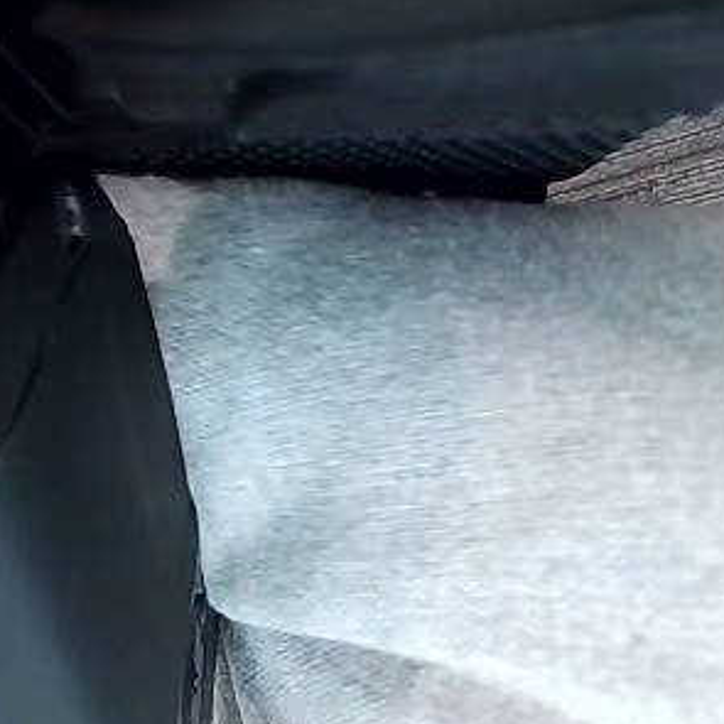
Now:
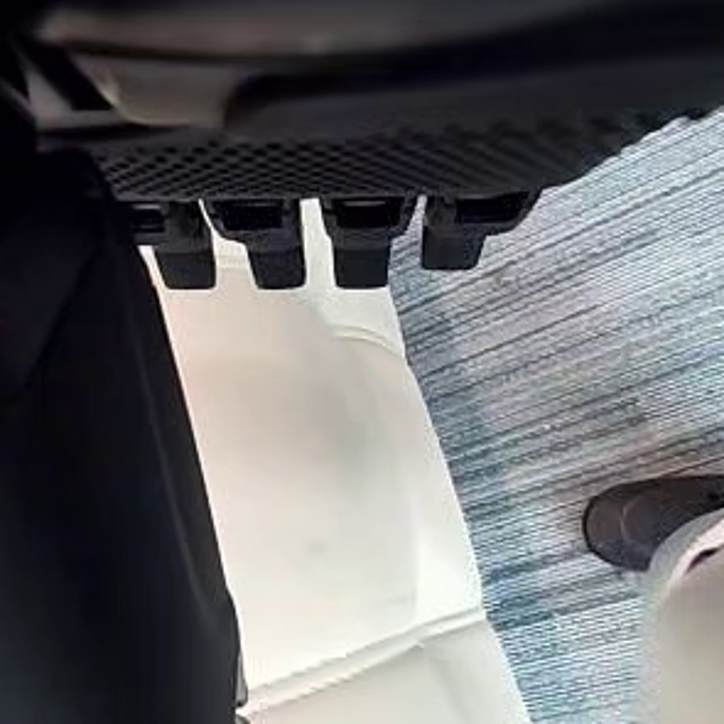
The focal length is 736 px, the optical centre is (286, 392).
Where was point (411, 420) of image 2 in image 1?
hidden
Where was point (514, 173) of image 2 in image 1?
on the gripper
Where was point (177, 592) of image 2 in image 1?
on the gripper
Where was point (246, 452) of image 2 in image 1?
out of view
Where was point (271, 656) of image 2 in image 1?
out of view
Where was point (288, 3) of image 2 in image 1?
on the gripper
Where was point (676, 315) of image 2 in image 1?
out of view
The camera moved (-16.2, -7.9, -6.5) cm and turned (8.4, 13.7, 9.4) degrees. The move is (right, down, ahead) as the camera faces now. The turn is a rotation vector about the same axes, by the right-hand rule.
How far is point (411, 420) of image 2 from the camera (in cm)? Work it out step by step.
Same point in image 1: hidden, so can't triangulate
Depth ≈ 47.3 cm
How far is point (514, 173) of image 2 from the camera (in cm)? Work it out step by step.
Same point in image 1: it moves with the camera, so can't triangulate
Depth ≈ 7.2 cm
